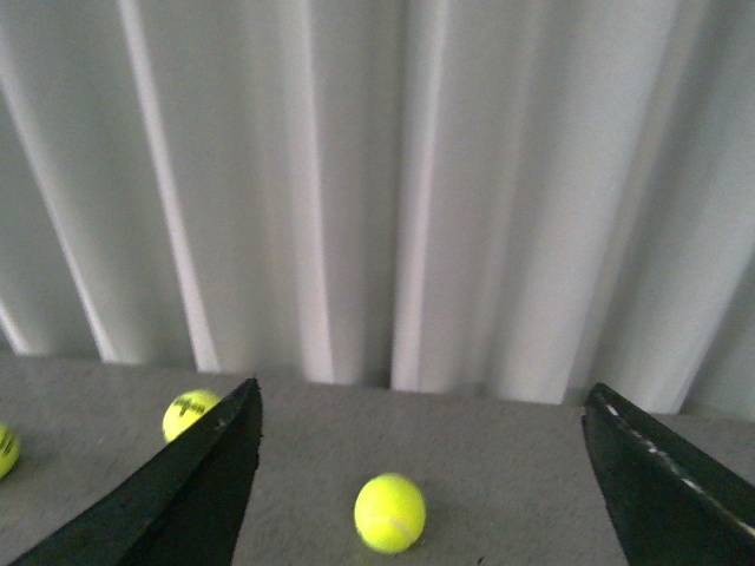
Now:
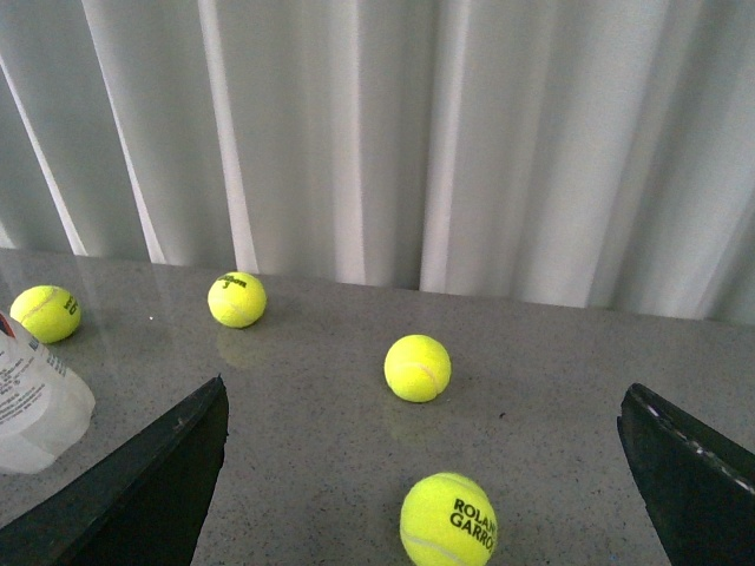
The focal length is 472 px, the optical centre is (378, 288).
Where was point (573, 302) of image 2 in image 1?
[550, 398]
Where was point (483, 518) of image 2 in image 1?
out of view
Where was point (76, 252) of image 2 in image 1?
[16, 350]
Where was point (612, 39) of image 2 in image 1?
[584, 158]
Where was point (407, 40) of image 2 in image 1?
[371, 152]
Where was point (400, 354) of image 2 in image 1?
[370, 504]
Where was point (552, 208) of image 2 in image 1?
[526, 311]
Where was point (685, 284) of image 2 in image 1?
[661, 382]
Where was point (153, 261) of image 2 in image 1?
[105, 359]
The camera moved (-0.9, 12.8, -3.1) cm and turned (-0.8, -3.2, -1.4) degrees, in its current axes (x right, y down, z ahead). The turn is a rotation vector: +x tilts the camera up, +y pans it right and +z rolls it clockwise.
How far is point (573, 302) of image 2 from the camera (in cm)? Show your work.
Same point in image 1: (550, 398)
Lens distortion: small
Without the rotation = (550, 398) rotated by (0.8, 3.2, 1.4) degrees = (577, 398)
Shift in y = 398 - 302 = 96 px
Pixels from centre = 398 - 288 = 110 px
Depth = (focal length * move down - pixels from centre * move ahead) / shift = (472 * 12.8 - 110 * (-3.1)) / 96 = (6041.6 - (-341)) / 96 = 6382.6 / 96 = 66.5 cm
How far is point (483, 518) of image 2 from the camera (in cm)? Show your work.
Same point in image 1: out of view, so can't triangulate
Depth by eye: about 32.4 cm
